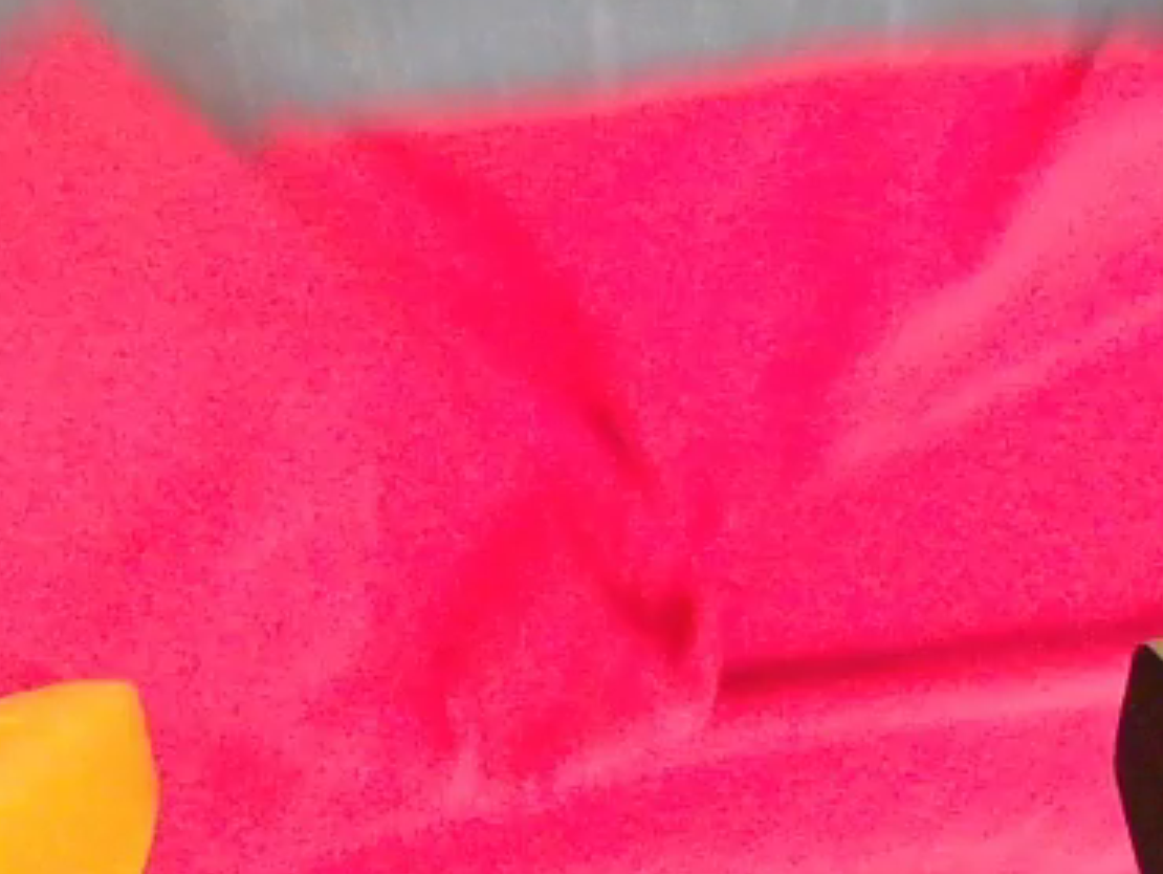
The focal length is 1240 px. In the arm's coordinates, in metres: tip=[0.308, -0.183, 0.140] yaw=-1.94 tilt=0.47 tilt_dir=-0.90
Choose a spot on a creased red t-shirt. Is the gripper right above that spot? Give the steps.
Creased red t-shirt: at (567, 444)
Where the gripper would land: (464, 435)
Offset right in the picture ~ 0.019 m
Offset up in the picture ~ -0.004 m
Picture right, in the arm's axes = (cos(yaw), sin(yaw)) = (cos(-1.94), sin(-1.94)) = (-0.361, -0.933)
Picture up, in the arm's axes = (-sin(yaw), cos(yaw)) = (0.933, -0.361)
Move = offset right * picture right + offset up * picture up = 0.019 * (-0.361, -0.933) + (-0.004) * (0.933, -0.361) = (-0.011, -0.016) m
Goal = tip + move = (0.308, -0.183) + (-0.011, -0.016) = (0.297, -0.199) m
Distance to move = sqrt((-0.011)**2 + (-0.016)**2) = 0.019 m
Lined up (within 0.02 m)? 0.019 < 0.02, so yes
